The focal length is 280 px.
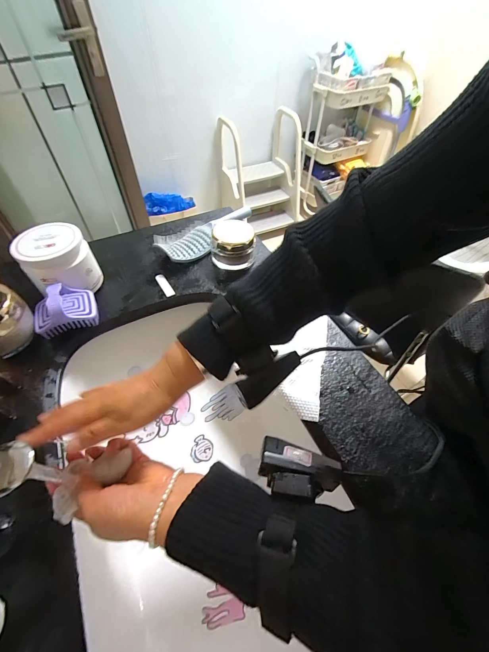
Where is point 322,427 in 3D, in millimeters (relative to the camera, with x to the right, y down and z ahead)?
(102, 133, 372)

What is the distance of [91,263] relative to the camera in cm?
50.3

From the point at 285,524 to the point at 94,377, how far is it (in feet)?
1.391

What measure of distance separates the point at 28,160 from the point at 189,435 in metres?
1.372

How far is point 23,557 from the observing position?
1.014ft

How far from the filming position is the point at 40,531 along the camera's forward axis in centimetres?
33.4

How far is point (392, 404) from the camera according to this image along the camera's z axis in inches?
15.48

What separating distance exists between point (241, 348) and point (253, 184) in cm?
196.9

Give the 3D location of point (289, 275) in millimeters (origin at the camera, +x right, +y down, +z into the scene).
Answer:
(41, -45, 256)

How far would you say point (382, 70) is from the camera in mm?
1614

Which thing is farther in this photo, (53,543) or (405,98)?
(405,98)

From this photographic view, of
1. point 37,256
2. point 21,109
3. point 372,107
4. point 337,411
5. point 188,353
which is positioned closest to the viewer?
point 188,353

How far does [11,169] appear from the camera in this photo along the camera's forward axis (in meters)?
1.177

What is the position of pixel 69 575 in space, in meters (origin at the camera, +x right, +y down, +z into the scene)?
(-0.194, 0.276, 0.315)

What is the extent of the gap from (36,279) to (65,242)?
7.6 cm

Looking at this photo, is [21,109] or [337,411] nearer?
[337,411]

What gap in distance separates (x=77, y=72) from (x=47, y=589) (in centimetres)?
137.7

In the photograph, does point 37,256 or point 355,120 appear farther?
point 355,120

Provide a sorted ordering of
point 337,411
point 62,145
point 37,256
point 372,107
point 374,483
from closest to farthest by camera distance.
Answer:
1. point 374,483
2. point 337,411
3. point 37,256
4. point 62,145
5. point 372,107

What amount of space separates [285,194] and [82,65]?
4.294 feet

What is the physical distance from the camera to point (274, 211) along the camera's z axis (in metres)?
1.991

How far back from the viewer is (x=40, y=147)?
1.156 metres

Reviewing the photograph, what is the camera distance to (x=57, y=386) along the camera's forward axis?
1.356ft
